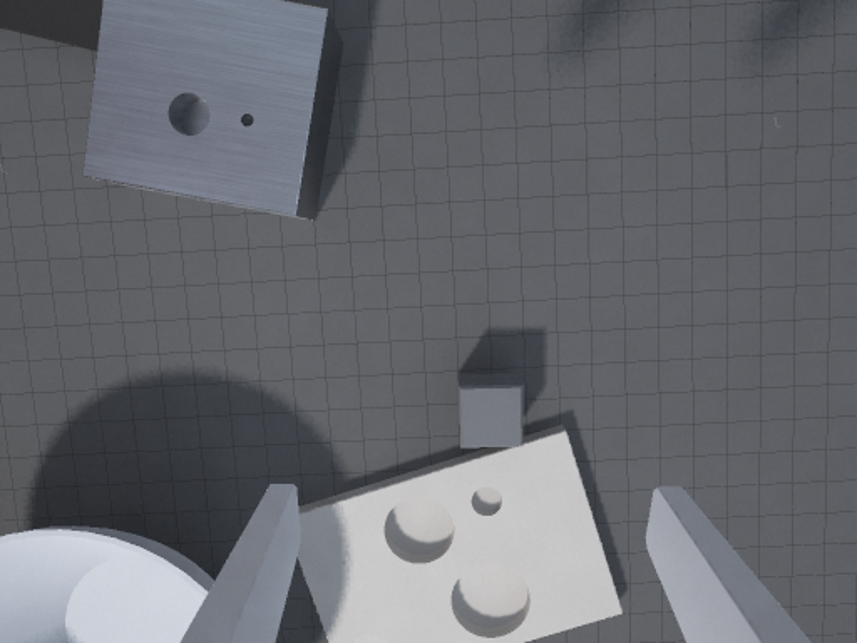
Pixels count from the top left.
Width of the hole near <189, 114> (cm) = 1.7
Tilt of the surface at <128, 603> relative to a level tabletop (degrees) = 0
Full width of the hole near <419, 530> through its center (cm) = 3.5
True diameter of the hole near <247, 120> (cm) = 0.5
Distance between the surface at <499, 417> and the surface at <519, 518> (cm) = 6.0
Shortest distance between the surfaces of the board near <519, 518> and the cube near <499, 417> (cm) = 0.5
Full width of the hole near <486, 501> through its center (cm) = 1.5
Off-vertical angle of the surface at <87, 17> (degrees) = 90
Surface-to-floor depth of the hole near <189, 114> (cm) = 1.4
